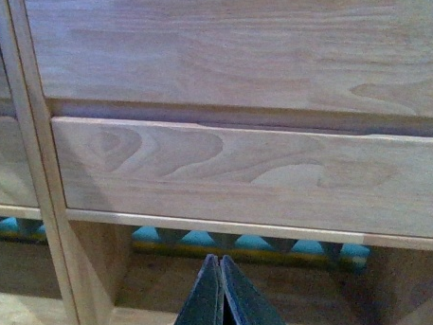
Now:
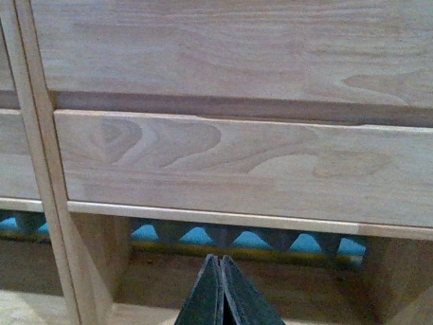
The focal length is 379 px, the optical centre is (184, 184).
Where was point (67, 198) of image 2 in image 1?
[66, 206]
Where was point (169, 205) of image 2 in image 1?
[169, 213]
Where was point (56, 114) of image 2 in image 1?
[53, 121]
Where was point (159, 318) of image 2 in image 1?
[160, 323]
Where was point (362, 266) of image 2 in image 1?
[365, 270]
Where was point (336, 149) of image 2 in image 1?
[342, 159]
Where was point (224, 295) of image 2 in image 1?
on the gripper
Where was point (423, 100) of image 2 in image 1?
out of view
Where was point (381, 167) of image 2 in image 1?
[388, 177]
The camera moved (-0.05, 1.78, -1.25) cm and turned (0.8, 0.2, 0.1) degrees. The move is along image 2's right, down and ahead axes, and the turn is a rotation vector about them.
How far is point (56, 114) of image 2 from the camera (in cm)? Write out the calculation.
Same point in image 1: (53, 121)
Lens distortion: small
Without the rotation = (53, 121) rotated by (-0.8, -0.2, -0.1) degrees = (52, 127)
Parallax in y = 127 − 114 = 13 px
Pixels from centre = 127 − 184 = -57 px
Depth = (focal length × move down − pixels from centre × move ahead) ÷ parallax = (379 × 1.78 − (-57) × (-1.25)) ÷ 13 = (674.62 − 71.25) ÷ 13 = 603.37 ÷ 13 = 46.4 cm
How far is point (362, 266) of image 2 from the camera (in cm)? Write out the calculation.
Same point in image 1: (365, 270)
Lens distortion: small
Without the rotation = (365, 270) rotated by (-0.8, -0.2, -0.1) degrees = (364, 275)
Parallax in y = 275 − 266 = 9 px, too small to triangulate
Estimated depth ≈ 93.3 cm
